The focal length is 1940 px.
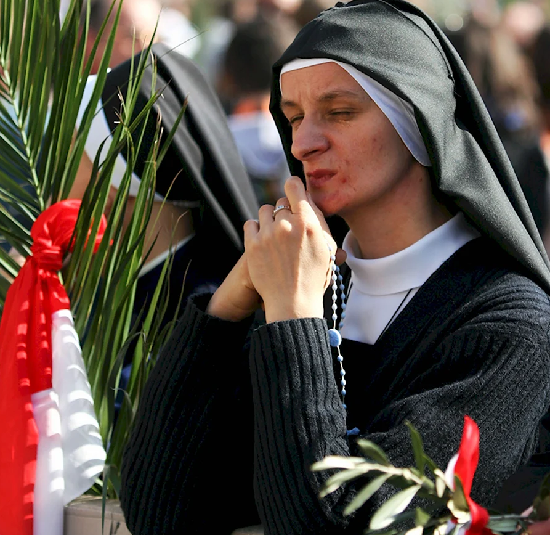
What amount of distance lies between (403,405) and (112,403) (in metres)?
1.86

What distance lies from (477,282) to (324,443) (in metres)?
0.73

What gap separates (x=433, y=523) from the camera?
282cm

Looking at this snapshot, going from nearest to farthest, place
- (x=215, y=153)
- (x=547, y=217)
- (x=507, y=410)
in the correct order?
(x=507, y=410), (x=215, y=153), (x=547, y=217)

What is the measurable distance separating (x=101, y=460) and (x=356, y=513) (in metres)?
1.58

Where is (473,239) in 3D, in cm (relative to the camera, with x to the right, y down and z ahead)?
(49, -7, 475)

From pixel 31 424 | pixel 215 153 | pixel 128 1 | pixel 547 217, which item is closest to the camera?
pixel 31 424

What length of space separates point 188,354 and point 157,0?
11058 mm

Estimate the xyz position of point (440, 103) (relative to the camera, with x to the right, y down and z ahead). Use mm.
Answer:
(389, -386, 4575)

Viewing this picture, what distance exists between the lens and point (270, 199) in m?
10.2

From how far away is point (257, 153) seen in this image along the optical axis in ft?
33.3

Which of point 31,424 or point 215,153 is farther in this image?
point 215,153

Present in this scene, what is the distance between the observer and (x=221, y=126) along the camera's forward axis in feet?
21.4

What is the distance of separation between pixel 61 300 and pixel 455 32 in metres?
6.04

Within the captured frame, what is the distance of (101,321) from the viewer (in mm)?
5711

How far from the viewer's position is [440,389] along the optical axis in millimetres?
4008

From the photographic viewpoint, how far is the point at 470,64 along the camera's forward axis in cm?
1088

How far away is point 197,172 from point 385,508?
11.9 ft

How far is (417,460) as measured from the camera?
2.67 meters

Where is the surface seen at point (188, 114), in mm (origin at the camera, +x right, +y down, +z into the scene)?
(-275, -484, 6130)

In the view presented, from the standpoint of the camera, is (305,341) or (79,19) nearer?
(305,341)

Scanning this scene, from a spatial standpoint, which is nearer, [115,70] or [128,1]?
[115,70]

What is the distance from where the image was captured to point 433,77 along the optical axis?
4.64 meters
